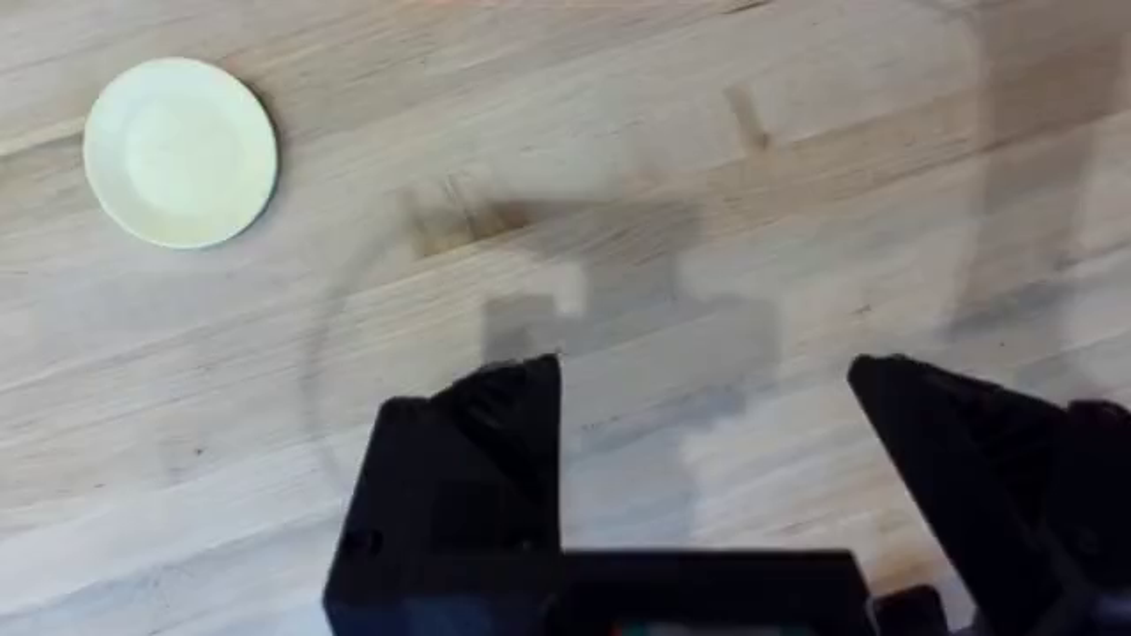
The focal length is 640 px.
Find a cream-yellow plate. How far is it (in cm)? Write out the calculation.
Position in the image: (181, 151)
Edge pixels: (82, 152), (278, 152)
Apparent span = 278 - 82 = 196 px
Actual span ~ 12.0 cm
Distance = focal length * actual span / apparent span = 640 * 12.0 / 196 = 39.2 cm
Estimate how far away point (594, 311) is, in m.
0.421
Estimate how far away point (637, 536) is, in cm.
43.5
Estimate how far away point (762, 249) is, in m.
0.423
